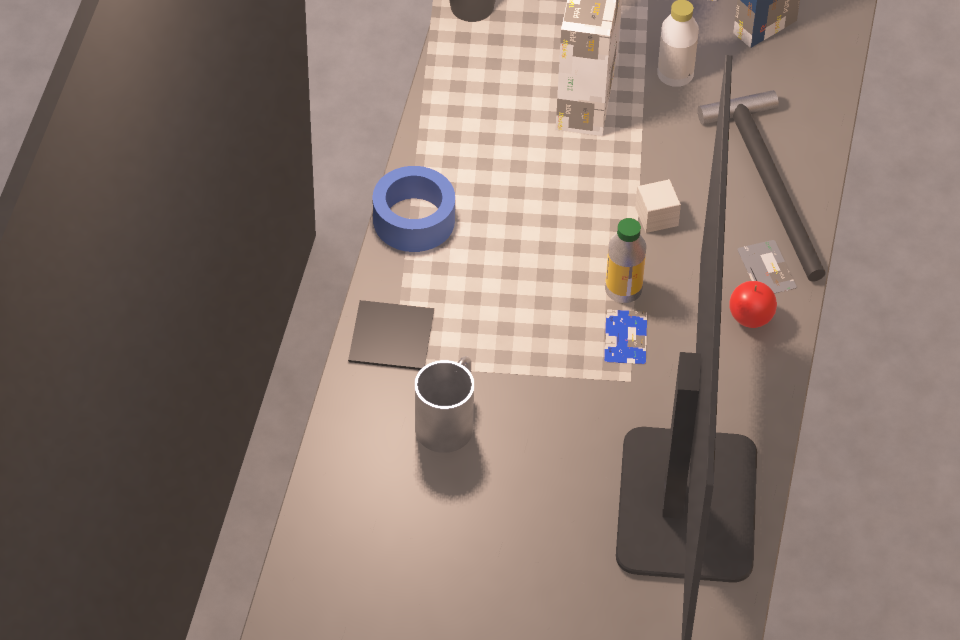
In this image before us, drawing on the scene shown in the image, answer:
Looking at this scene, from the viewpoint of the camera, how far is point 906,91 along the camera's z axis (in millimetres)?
5276

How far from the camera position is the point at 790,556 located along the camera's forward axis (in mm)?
4649

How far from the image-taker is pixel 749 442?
362.5cm

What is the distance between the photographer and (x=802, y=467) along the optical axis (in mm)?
4757

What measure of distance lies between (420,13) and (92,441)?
1.871m

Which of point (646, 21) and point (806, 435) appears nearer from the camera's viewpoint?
point (646, 21)

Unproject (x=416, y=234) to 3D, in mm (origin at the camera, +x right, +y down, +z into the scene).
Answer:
(-84, -114, 3789)

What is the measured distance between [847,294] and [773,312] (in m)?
1.286

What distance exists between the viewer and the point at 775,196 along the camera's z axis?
386.0cm

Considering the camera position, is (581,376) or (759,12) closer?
(581,376)

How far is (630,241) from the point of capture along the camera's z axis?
3684 millimetres

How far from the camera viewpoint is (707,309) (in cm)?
331.9

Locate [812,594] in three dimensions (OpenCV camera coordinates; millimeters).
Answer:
(537, 443, 4605)

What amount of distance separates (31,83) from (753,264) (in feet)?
6.238

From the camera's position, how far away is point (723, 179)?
325.3 cm

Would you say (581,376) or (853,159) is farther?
(853,159)

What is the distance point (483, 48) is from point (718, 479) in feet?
2.620

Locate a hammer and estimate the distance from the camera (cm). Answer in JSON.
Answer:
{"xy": [769, 172], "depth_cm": 388.1}
